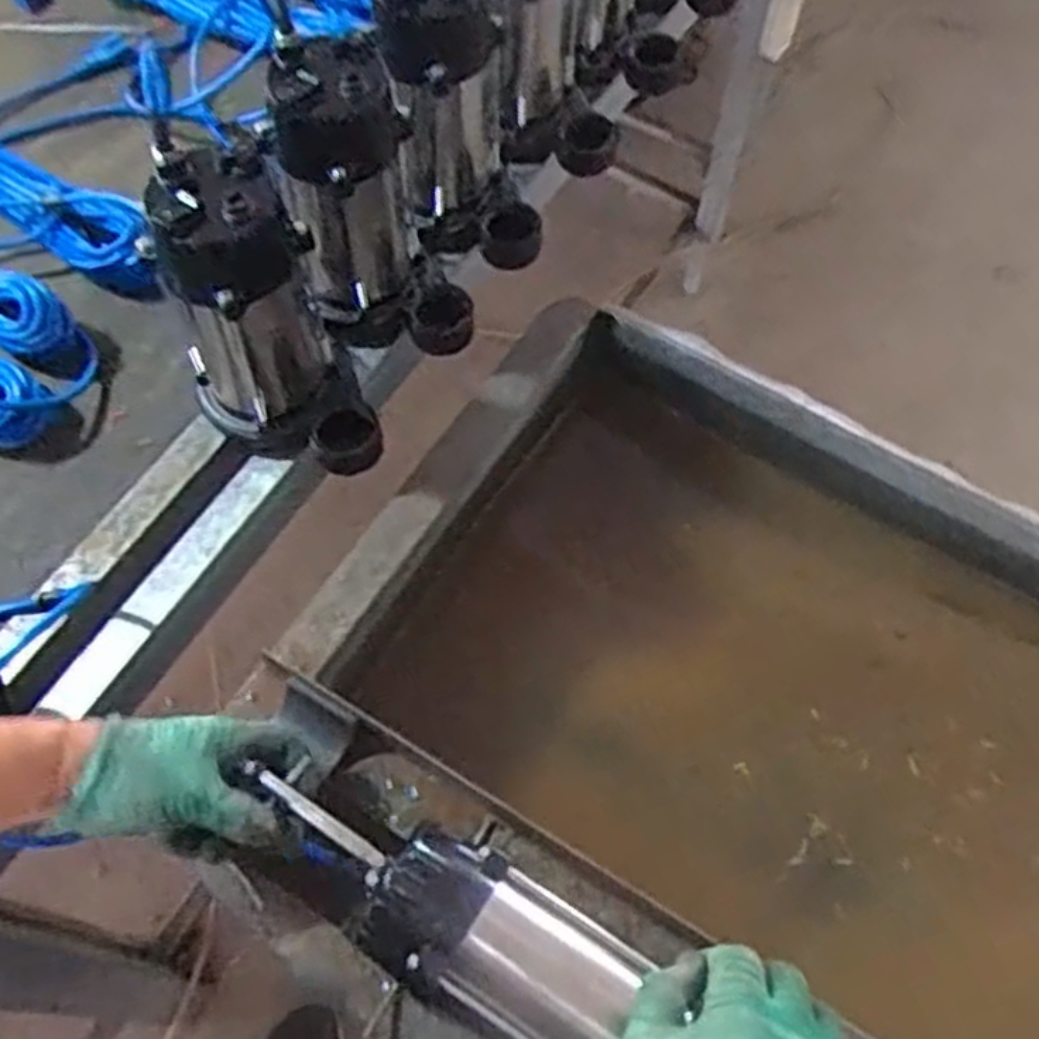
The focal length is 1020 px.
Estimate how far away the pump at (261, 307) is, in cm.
75.3
